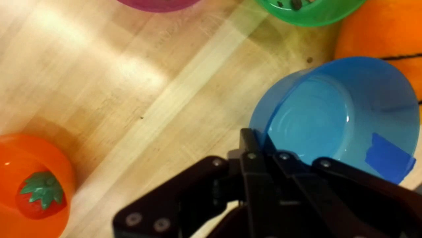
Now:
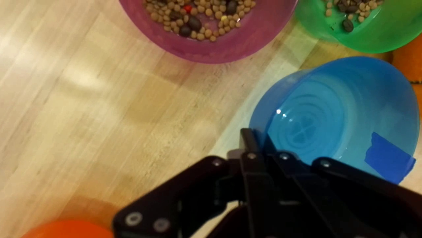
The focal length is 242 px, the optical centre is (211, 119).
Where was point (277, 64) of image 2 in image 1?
[226, 31]
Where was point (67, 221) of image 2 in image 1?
[27, 135]
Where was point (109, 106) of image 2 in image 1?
[70, 43]
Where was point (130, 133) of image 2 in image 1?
[87, 70]
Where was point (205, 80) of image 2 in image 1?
[157, 34]
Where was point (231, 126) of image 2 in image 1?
[178, 80]
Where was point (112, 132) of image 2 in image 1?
[71, 66]
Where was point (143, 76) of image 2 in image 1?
[102, 21]
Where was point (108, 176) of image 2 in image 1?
[65, 105]
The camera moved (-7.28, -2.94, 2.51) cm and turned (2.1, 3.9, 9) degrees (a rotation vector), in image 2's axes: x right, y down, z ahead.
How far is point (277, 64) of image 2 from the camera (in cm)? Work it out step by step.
In image 1: (226, 31)
Lens distortion: small
Corrected for the turn = (226, 31) rotated by (-2.1, -3.9, -9) degrees = (196, 41)
Parallax in x = 196 − 277 = -81 px
Pixels from centre = 196 − 211 = -15 px
Depth = (focal length × move right − pixels from centre × move ahead) ÷ parallax = (242 × (-7.28) − (-15) × 2.51) ÷ (-81) = (-1761.76 − (-37.65)) ÷ (-81) = -1724.11 ÷ (-81) = 21.3 cm
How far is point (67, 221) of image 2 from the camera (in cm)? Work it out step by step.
In image 1: (27, 135)
Lens distortion: small
Corrected for the turn = (27, 135) rotated by (-2.1, -3.9, -9) degrees = (4, 177)
Parallax in x = 4 − 67 = -63 px
Pixels from centre = 4 − 211 = -207 px
Depth = (focal length × move right − pixels from centre × move ahead) ÷ parallax = (242 × (-7.28) − (-207) × 2.51) ÷ (-63) = (-1761.76 − (-519.57)) ÷ (-63) = -1242.19 ÷ (-63) = 19.7 cm
